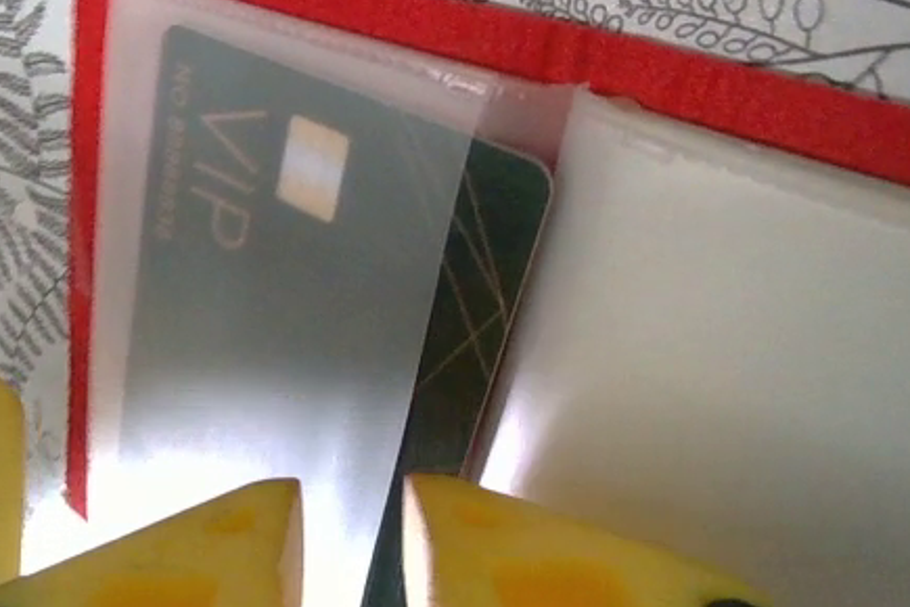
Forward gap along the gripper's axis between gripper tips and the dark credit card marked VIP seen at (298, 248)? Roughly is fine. Approximately 2 cm
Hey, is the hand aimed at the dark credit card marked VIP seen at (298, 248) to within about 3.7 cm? Yes
